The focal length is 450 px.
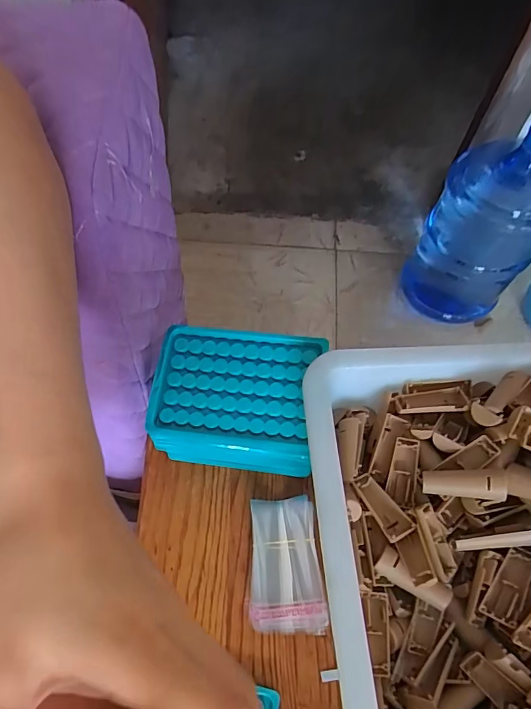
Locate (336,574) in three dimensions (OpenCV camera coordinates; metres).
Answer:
(0.043, 0.136, 0.259)

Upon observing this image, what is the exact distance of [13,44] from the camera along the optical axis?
0.968 feet

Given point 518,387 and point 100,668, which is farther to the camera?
point 518,387

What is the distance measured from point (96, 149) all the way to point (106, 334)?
108 millimetres

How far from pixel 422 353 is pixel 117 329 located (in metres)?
0.219

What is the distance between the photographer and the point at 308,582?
0.343 meters

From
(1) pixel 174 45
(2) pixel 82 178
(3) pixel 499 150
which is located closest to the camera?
(2) pixel 82 178

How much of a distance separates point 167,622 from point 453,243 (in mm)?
1155

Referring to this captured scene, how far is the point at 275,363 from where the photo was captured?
1.165 ft

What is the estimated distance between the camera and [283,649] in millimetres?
322

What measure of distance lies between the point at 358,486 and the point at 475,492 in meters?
0.074

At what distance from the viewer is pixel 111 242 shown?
0.279 m

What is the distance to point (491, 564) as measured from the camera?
287 mm

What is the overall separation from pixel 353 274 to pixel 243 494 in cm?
91.5

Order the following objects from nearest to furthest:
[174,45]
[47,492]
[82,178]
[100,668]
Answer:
[100,668]
[47,492]
[82,178]
[174,45]

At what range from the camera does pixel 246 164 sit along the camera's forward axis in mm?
1493

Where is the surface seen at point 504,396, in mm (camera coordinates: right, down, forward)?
(164, 34, 326)

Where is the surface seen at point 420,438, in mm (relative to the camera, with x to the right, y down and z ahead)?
(110, 64, 327)

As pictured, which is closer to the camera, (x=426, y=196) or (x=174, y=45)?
(x=426, y=196)

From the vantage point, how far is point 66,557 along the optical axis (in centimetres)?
13.2

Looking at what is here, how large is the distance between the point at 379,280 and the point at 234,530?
96.6 centimetres

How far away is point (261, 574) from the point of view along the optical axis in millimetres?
343

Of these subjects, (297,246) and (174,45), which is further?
(174,45)
